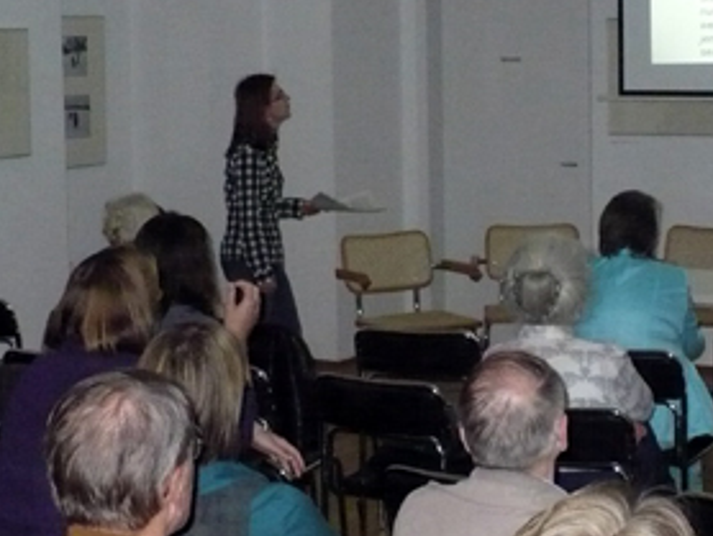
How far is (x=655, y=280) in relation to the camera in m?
5.76

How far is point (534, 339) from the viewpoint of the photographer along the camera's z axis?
4839mm

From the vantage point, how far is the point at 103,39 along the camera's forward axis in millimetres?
9884

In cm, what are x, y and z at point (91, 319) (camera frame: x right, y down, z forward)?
(-62, 12, 425)

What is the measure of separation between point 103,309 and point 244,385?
66 cm

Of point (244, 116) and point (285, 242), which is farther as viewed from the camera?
point (285, 242)

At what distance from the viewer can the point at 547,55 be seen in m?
10.0

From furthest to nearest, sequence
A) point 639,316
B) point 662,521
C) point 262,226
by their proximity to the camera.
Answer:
point 262,226, point 639,316, point 662,521

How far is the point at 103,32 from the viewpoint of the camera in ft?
32.4

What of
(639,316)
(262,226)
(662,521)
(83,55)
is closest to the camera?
(662,521)

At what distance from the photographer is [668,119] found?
9508mm

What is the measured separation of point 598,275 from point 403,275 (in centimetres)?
338

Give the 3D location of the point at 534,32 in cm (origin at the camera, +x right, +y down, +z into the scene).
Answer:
(102, -135, 1005)

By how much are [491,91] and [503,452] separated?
7054 millimetres

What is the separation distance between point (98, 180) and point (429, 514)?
690cm

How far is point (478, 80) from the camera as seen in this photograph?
10286 millimetres

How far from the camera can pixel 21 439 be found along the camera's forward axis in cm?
396

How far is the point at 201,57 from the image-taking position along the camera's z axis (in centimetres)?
1002

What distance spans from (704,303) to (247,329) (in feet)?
7.45

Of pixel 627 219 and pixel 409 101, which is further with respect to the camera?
pixel 409 101

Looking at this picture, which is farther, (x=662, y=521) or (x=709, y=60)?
(x=709, y=60)

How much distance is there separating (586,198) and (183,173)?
228 cm

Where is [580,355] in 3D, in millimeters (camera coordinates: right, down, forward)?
(604, 235, 4721)
